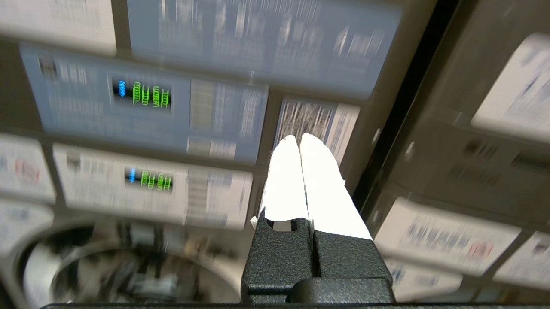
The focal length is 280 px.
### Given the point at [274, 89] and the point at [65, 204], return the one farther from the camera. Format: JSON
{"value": "point at [65, 204]"}

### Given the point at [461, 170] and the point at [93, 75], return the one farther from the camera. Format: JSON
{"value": "point at [461, 170]"}

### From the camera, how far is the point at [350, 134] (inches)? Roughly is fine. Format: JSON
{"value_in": 15}

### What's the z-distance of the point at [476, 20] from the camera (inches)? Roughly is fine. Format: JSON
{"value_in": 12}

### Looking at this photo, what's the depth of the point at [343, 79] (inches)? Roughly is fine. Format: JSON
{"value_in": 13}

